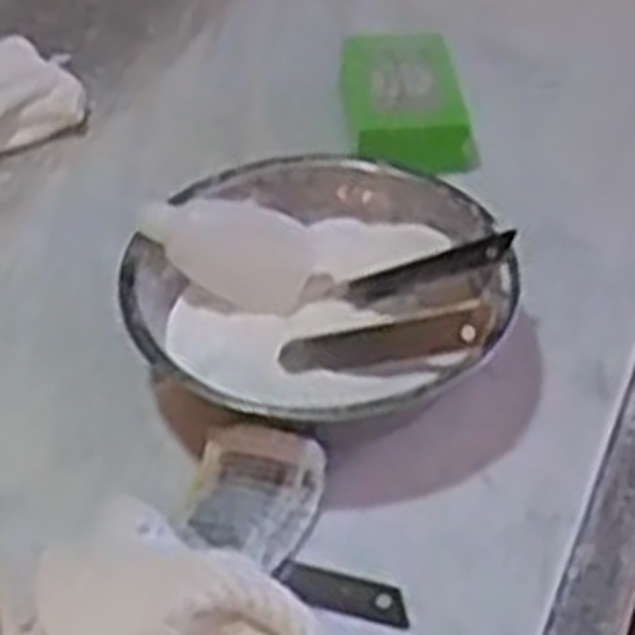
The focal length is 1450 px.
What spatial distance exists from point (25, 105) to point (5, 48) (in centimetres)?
5.5

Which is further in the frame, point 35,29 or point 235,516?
point 35,29

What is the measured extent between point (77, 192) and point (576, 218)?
0.248 meters

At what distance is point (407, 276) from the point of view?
2.100 feet

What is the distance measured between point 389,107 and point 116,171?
0.471 ft

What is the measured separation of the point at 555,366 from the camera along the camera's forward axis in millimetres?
633

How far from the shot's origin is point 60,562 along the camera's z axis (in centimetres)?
53.3

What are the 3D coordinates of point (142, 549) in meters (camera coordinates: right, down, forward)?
(-0.060, 0.079, 0.520)

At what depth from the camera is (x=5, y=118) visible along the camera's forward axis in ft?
2.444

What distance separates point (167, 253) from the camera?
63.1 centimetres

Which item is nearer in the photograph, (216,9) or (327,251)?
(327,251)

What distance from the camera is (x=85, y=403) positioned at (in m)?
0.627

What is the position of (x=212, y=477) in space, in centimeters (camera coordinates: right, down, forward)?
(-4.1, 6.2, 58.2)

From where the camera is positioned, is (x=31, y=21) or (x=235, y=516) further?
(x=31, y=21)

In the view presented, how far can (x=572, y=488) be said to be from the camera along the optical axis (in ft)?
1.931

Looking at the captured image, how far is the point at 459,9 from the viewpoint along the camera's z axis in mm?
877

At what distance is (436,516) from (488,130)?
272mm

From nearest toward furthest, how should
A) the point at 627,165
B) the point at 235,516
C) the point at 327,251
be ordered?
1. the point at 235,516
2. the point at 327,251
3. the point at 627,165

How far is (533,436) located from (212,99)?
304 mm

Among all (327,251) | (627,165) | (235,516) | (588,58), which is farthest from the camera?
(588,58)

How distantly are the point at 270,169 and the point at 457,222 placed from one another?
91 millimetres

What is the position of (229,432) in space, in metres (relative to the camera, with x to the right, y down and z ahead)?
(-0.034, 0.044, 0.579)

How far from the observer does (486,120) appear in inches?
30.90
